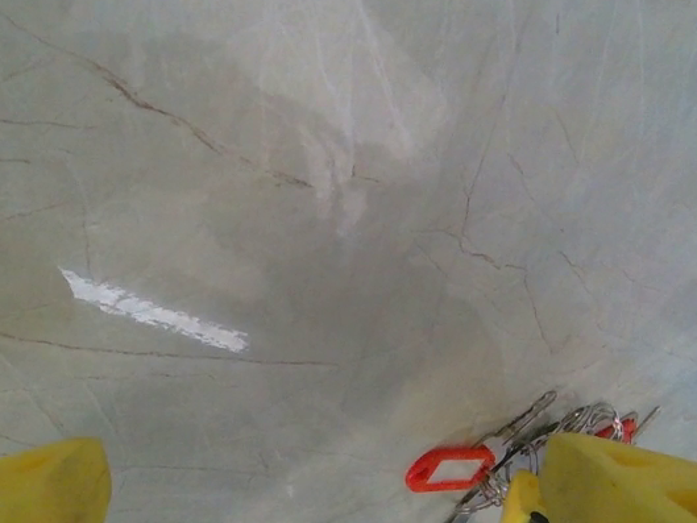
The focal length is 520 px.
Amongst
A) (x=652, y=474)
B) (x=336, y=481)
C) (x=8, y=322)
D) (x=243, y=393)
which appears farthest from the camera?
(x=336, y=481)

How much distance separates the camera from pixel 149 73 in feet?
0.284

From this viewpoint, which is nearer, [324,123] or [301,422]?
[324,123]

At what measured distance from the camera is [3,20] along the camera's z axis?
7.3cm

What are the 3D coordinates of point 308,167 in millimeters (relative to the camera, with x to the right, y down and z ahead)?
(-9, -20, 112)

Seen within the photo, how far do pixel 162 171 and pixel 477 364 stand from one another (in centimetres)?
13.6

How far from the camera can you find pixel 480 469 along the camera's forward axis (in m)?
0.234

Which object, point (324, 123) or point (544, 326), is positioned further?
point (544, 326)

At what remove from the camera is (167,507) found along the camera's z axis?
14.5 centimetres

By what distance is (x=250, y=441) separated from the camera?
149 mm

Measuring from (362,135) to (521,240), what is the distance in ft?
0.243

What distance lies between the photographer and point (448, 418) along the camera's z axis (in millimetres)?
200

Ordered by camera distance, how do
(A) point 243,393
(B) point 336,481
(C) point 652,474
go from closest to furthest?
(C) point 652,474 < (A) point 243,393 < (B) point 336,481

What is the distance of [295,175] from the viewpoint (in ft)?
0.366

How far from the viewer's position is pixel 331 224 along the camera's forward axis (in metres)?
0.123

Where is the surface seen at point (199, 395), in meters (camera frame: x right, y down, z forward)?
(-0.038, 0.034, 0.129)

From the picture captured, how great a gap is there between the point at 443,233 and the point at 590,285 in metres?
0.089

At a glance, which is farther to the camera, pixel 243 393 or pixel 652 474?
pixel 243 393

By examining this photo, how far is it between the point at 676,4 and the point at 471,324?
0.108m

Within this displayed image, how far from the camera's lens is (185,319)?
116 mm

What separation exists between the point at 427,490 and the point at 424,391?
0.214ft

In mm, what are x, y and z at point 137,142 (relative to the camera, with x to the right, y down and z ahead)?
(-38, -21, 91)

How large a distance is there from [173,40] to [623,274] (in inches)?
7.58
